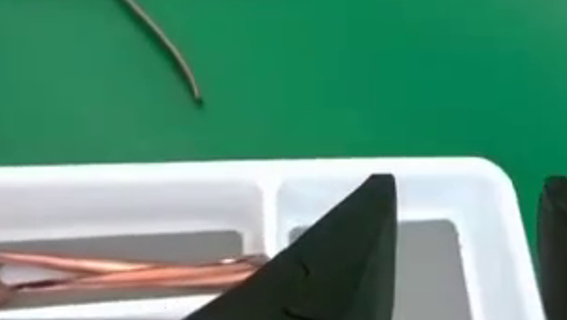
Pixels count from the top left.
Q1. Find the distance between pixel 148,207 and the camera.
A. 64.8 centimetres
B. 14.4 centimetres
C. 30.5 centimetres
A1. C. 30.5 centimetres

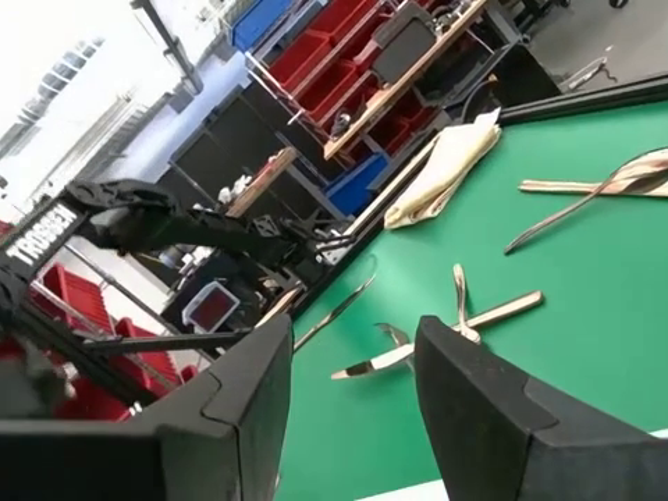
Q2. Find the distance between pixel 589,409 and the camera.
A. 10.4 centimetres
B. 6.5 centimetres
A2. B. 6.5 centimetres

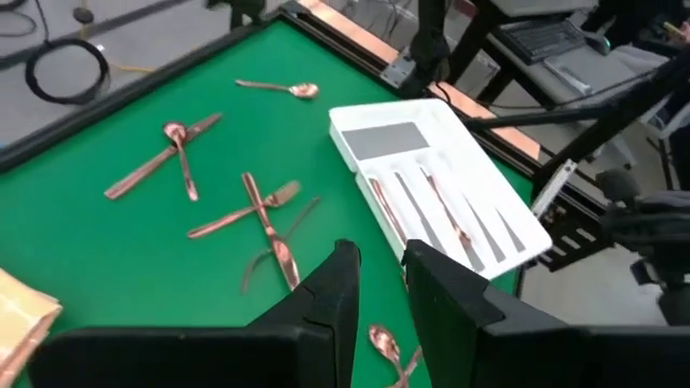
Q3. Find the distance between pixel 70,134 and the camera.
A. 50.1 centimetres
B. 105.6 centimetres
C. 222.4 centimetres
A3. A. 50.1 centimetres

